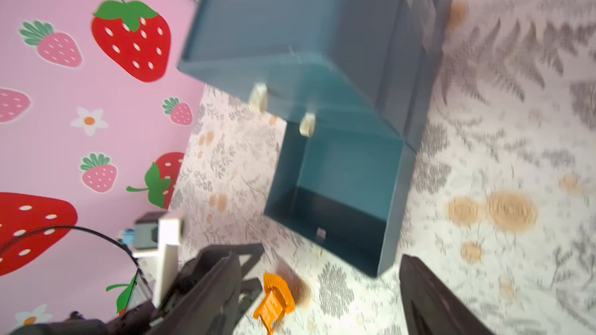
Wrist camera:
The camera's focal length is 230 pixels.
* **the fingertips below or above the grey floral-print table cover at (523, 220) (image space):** below
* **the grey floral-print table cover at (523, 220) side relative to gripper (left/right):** right
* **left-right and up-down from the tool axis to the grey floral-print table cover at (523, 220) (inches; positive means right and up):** 8.0, -2.9
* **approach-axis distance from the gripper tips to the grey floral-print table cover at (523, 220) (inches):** 4.2
